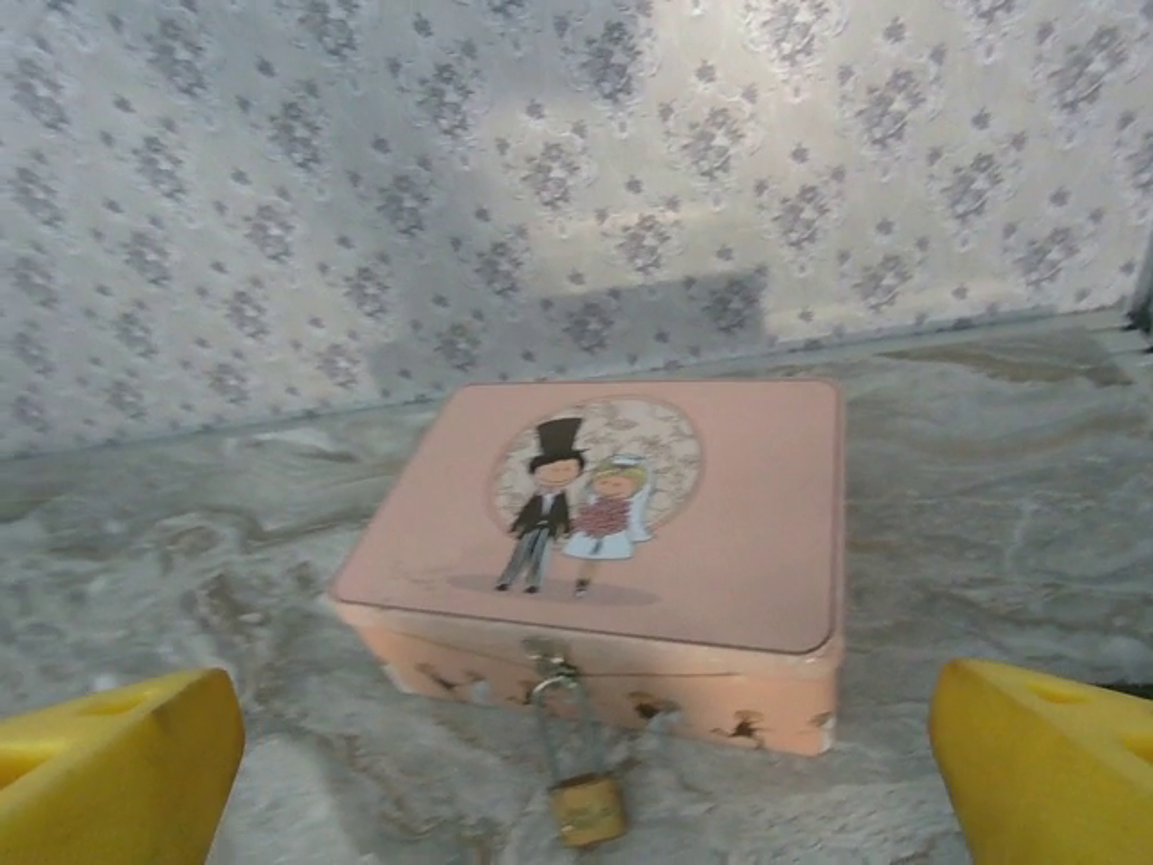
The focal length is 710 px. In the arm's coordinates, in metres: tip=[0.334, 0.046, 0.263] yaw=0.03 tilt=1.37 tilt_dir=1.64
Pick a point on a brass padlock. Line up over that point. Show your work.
Brass padlock: at (588, 804)
Spot straight below the gripper: below the picture
Gap right in the picture ≈ -0.049 m
Gap up in the picture ≈ 0.096 m
Picture right, in the arm's axes = (cos(yaw), sin(yaw)) = (cos(0.03), sin(0.03)) = (1.000, 0.030)
Picture up, in the arm's axes = (-sin(yaw), cos(yaw)) = (-0.030, 1.000)
Move = gap right × picture right + gap up × picture up = -0.049 × (1.000, 0.030) + 0.096 × (-0.030, 1.000) = (-0.052, 0.095) m
Goal = tip + move = (0.334, 0.046) + (-0.052, 0.095) = (0.282, 0.141) m
Distance to move = √((-0.052)² + 0.095²) = 0.108 m
Lined up before the move (within 0.02 m)? 0.108 ≥ 0.02, so no
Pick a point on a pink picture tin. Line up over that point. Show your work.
Pink picture tin: at (719, 543)
Spot straight below the gripper: below the picture
Gap right in the picture ≈ 0.029 m
Gap up in the picture ≈ 0.171 m
Picture right, in the arm's axes = (cos(yaw), sin(yaw)) = (cos(0.03), sin(0.03)) = (1.000, 0.030)
Picture up, in the arm's axes = (-sin(yaw), cos(yaw)) = (-0.030, 1.000)
Move = gap right × picture right + gap up × picture up = 0.029 × (1.000, 0.030) + 0.171 × (-0.030, 1.000) = (0.024, 0.172) m
Goal = tip + move = (0.334, 0.046) + (0.024, 0.172) = (0.358, 0.218) m
Distance to move = √(0.024² + 0.172²) = 0.174 m
Lined up before the move (within 0.02 m)? 0.174 ≥ 0.02, so no
